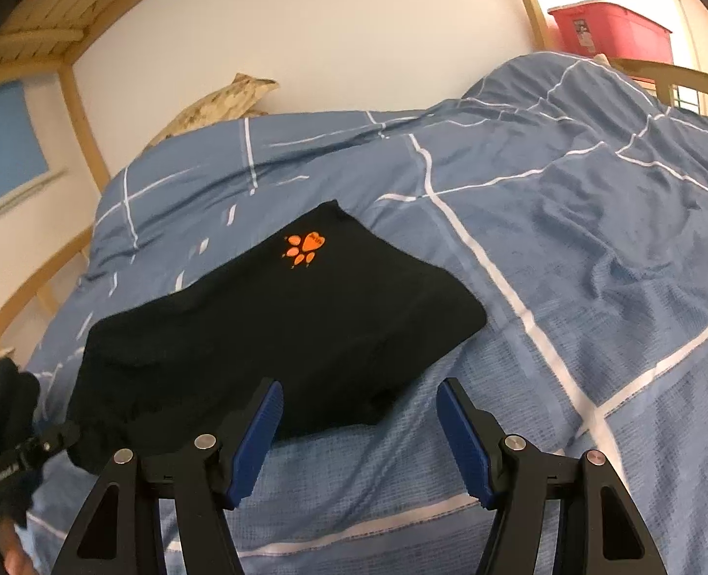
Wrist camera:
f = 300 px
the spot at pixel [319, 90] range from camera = 84.9 cm.
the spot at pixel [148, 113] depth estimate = 82.2 cm.
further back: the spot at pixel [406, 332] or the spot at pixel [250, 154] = The spot at pixel [250, 154].
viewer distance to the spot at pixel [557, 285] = 16.7 cm.
